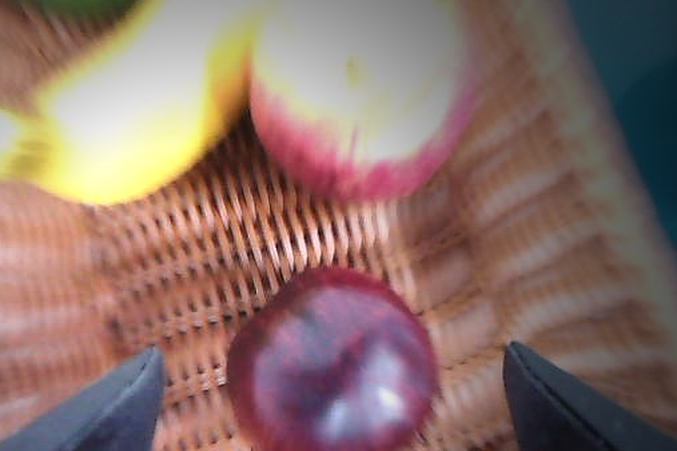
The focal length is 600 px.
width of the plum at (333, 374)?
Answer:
2.2 in
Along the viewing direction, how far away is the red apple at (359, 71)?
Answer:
6.7 in
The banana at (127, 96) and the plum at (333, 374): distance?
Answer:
3.8 in
